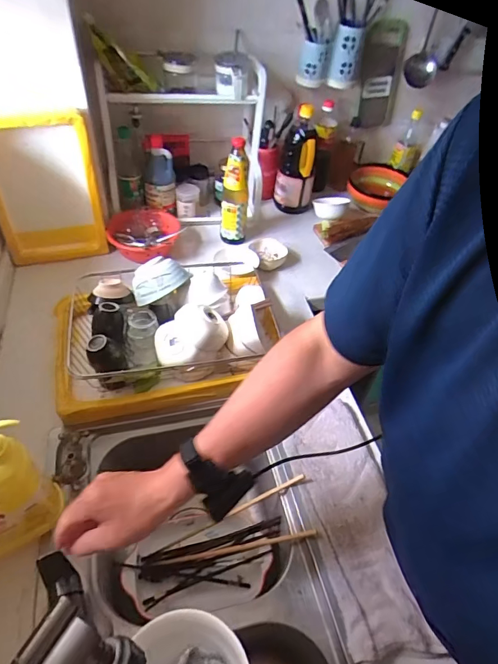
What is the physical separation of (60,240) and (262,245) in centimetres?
52.3

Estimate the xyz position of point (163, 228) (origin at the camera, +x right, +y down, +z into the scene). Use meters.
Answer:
(-0.233, -0.282, 1.153)

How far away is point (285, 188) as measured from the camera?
49.86 inches

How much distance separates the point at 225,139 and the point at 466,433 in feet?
4.015

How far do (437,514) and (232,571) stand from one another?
53.1cm

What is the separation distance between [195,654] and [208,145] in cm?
122.7

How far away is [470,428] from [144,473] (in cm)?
37.2

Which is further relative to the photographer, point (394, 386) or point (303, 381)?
point (303, 381)

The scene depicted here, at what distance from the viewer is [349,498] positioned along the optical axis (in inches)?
27.71

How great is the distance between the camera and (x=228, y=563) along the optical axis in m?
0.753

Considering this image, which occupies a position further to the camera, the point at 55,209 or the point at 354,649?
the point at 55,209

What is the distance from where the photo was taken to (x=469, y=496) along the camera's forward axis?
0.951 feet

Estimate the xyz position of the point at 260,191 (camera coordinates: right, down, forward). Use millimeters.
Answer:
(35, -428, 1288)

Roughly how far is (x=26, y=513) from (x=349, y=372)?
1.542 feet

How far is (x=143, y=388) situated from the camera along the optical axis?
812 millimetres

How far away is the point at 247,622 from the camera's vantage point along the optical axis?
607 millimetres

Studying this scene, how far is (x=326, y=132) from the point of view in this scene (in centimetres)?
129.9

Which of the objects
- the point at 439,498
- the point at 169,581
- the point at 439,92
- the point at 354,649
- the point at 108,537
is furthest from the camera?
the point at 439,92

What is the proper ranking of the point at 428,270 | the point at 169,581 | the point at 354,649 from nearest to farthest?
the point at 428,270 < the point at 354,649 < the point at 169,581

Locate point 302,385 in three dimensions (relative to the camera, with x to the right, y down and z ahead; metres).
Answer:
(0.060, 0.060, 0.471)

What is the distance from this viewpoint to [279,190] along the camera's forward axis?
1.295 m

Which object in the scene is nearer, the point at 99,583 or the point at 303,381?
the point at 303,381

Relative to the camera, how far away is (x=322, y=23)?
42.55 inches
